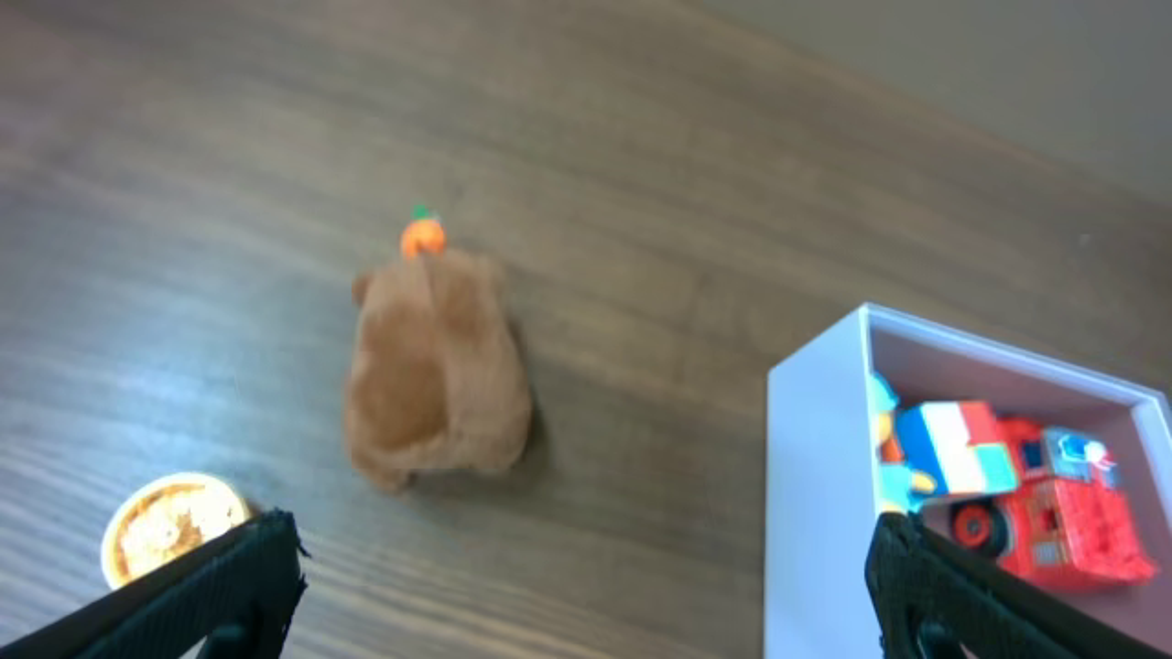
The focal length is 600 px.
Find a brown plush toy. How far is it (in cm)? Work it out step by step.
Position in the image: (436, 387)
Edge pixels: (351, 368), (509, 336)
Apparent size = √((509 - 351)² + (368 - 336)²) = 161 px
Actual size ≈ 6.4 cm
Distance from the camera = focal length × actual size / apparent size = 600 × 6.4 / 161 = 23.9 cm
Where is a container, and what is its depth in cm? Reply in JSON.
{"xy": [942, 365], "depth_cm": 32.6}
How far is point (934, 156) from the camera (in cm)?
52.1
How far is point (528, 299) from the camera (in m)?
0.351
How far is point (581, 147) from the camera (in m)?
0.416
